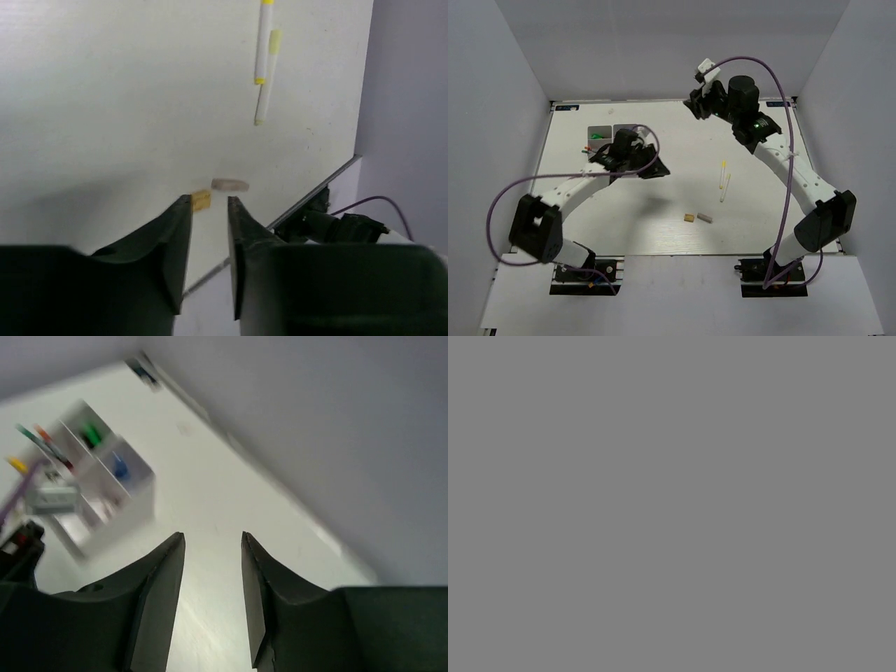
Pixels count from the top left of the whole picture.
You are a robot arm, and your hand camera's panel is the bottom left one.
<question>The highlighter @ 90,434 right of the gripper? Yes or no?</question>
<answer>no</answer>
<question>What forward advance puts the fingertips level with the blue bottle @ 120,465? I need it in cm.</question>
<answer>Depth-wise, along the approach, the blue bottle @ 120,465 lies in front of the fingers by 25.8 cm.</answer>
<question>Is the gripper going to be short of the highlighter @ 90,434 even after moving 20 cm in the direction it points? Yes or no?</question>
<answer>yes</answer>
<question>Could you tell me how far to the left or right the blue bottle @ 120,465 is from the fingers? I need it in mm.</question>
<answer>To line the gripper up with the blue bottle @ 120,465, it needs to move 167 mm left.</answer>
